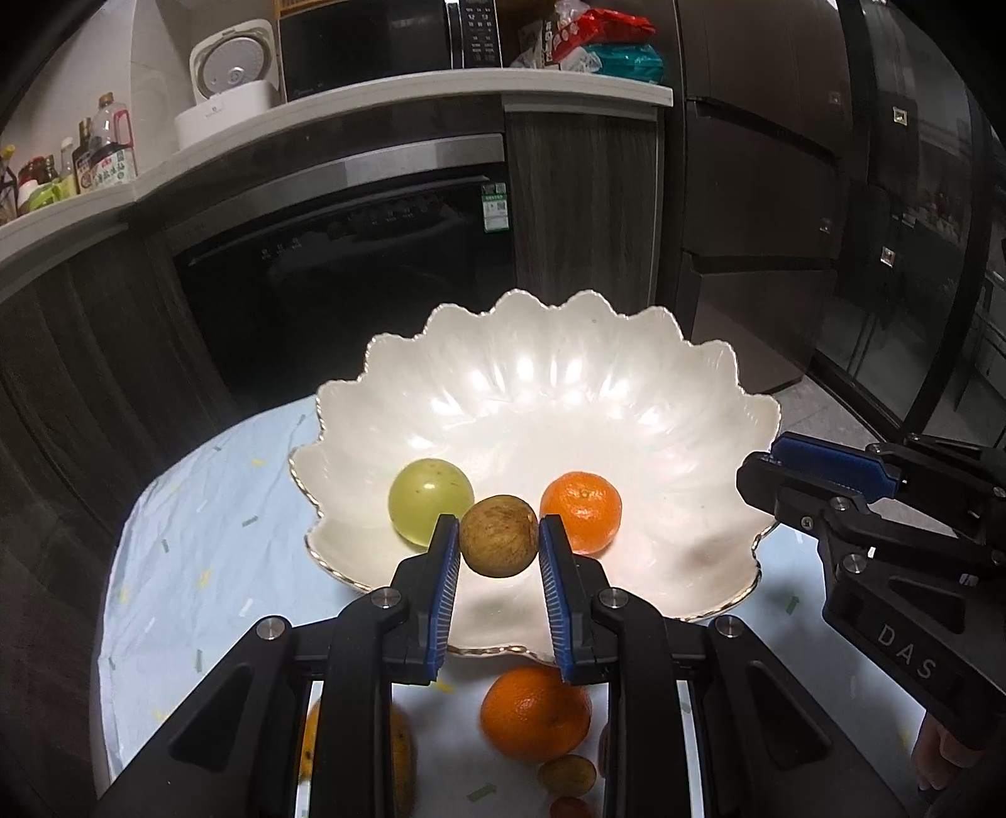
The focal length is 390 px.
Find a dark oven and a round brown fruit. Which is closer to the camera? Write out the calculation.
Dark oven: at (353, 265), depth ~ 56.6 cm
Round brown fruit: at (498, 543), depth ~ 10.6 cm
Compare the depths: 10.6 < 56.6
Closer: round brown fruit
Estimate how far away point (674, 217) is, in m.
0.643
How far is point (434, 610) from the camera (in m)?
0.077
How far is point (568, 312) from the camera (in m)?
0.310
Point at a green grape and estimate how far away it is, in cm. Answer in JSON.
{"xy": [429, 499], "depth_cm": 19.1}
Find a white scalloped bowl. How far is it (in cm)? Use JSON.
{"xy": [661, 403], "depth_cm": 27.0}
